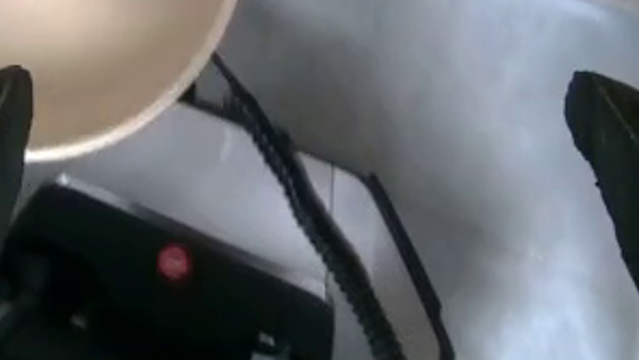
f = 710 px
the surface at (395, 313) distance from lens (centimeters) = 54.8
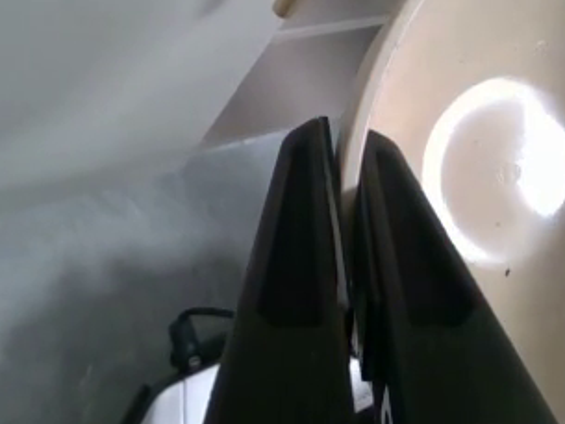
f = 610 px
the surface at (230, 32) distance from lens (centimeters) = 32.5
